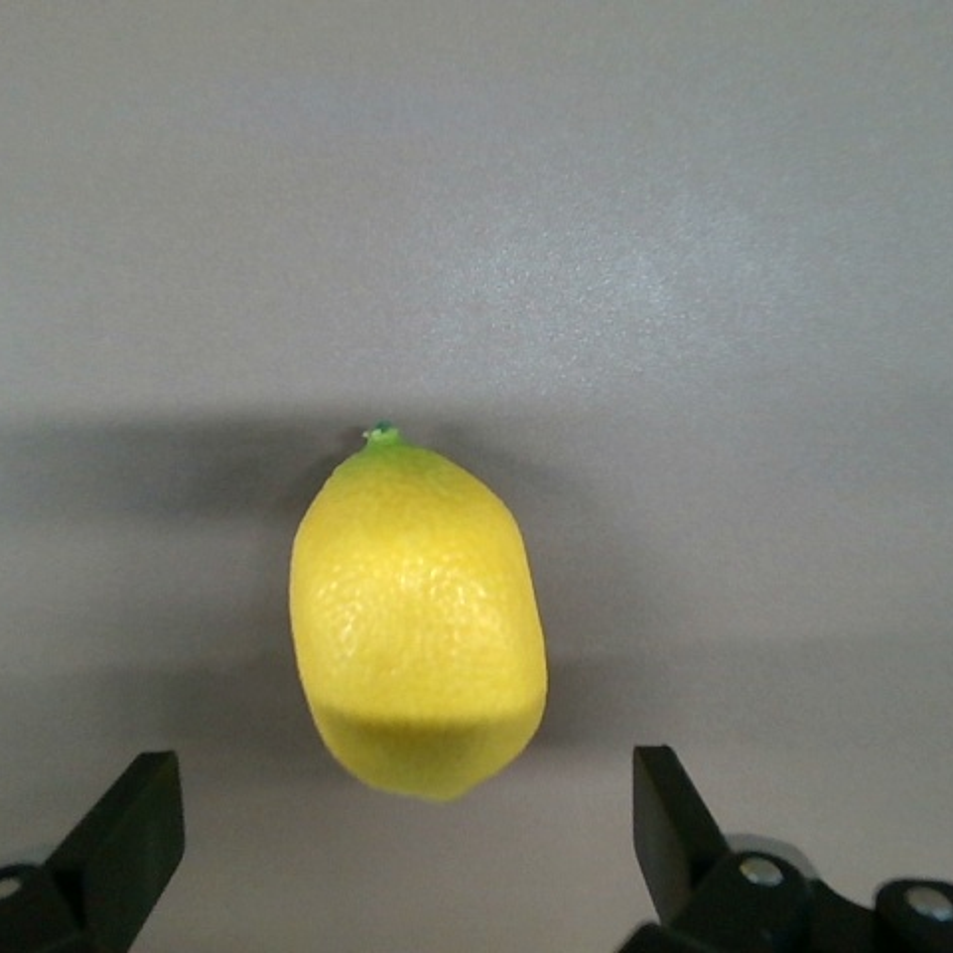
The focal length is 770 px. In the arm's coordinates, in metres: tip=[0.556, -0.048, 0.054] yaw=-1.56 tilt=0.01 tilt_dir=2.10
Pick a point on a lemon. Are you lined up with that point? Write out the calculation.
Lemon: at (421, 664)
Going straight down, the gripper lands at: (408, 759)
Offset right in the image ≈ 0.003 m
Offset up in the image ≈ 0.022 m
Image right, in the arm's axes = (cos(yaw), sin(yaw)) = (cos(-1.56), sin(-1.56)) = (0.011, -1.000)
Image up, in the arm's axes = (-sin(yaw), cos(yaw)) = (1.000, 0.011)
Move = offset right · image right + offset up · image up = 0.003 · (0.011, -1.000) + 0.022 · (1.000, 0.011) = (0.022, -0.003) m
New position = tip + move = (0.556, -0.048) + (0.022, -0.003) = (0.578, -0.051) m
Distance to move = √(0.022² + (-0.003)²) = 0.022 m
Lined up (within 0.02 m)? 0.022 ≥ 0.02, so no
